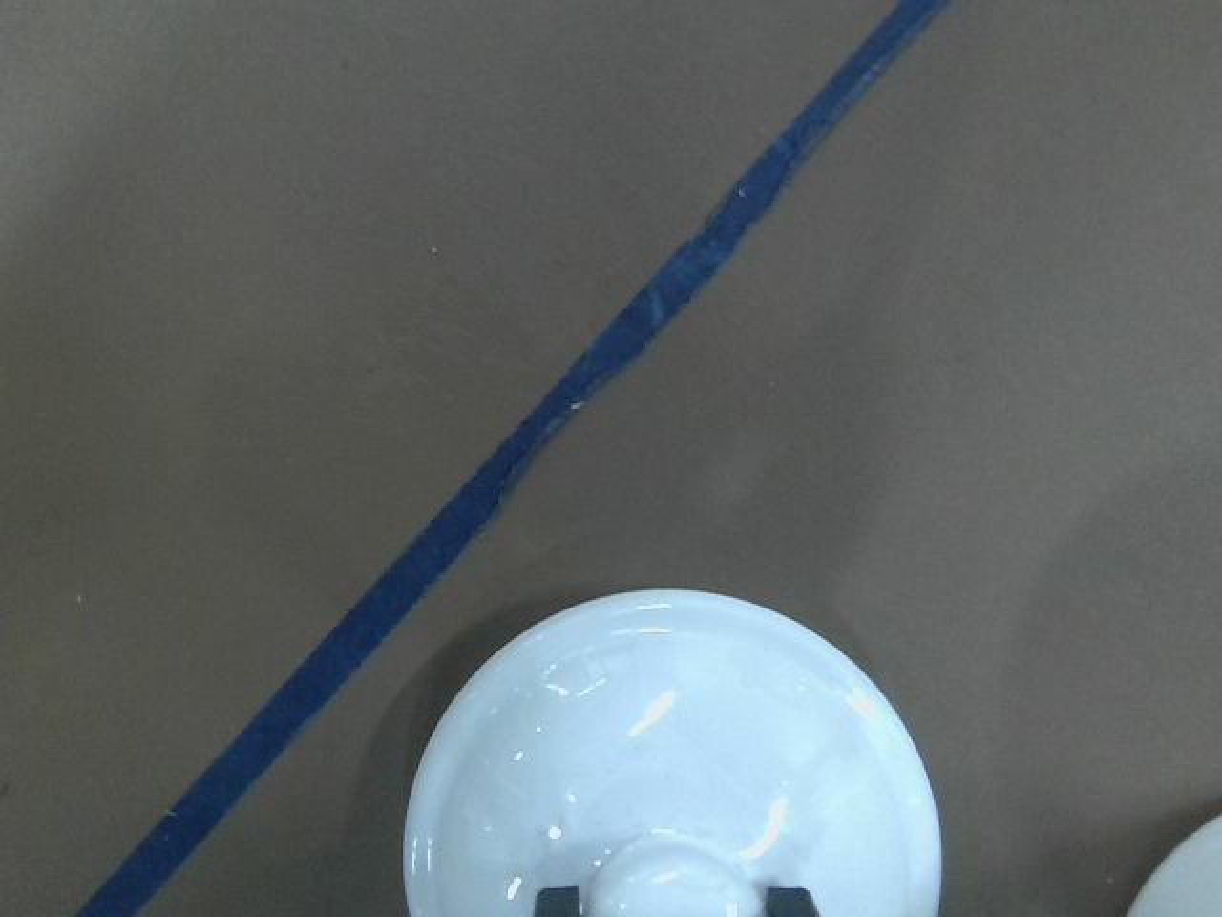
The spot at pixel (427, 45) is 0 millimetres above the tabletop.
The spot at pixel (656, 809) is 18 millimetres above the tabletop.
